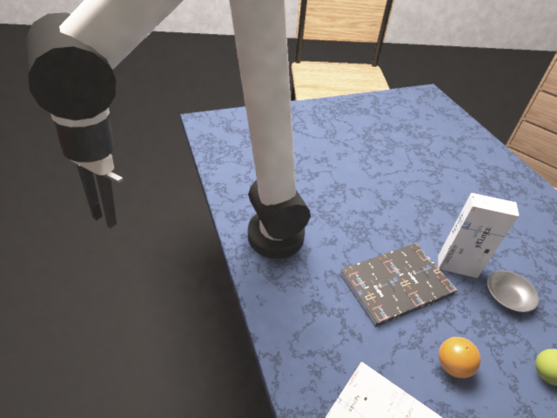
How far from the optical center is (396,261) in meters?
0.936

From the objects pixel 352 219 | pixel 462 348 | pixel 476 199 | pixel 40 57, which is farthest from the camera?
pixel 352 219

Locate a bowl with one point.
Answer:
[513,291]

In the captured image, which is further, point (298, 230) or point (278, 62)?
point (298, 230)

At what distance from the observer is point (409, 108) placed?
4.748ft

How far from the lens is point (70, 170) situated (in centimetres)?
207.2

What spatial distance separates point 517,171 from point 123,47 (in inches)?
44.80

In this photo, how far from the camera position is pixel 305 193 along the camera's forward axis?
110.2cm

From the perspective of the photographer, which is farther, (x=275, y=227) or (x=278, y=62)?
(x=275, y=227)

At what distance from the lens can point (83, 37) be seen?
516 millimetres

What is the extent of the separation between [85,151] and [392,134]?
970 mm

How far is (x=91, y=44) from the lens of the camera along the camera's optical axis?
0.521 meters

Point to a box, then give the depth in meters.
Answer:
(477, 234), 0.857 meters

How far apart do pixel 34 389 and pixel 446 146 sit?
1.498m

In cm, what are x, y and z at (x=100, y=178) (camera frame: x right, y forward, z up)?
(-27.9, 66.0, 4.8)

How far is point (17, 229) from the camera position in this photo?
5.853 ft

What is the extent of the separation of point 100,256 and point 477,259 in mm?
1410

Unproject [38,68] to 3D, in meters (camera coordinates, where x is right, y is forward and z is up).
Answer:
(-0.284, 0.499, 0.167)

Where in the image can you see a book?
(396, 284)

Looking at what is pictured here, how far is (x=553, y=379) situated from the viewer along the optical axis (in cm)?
74.7
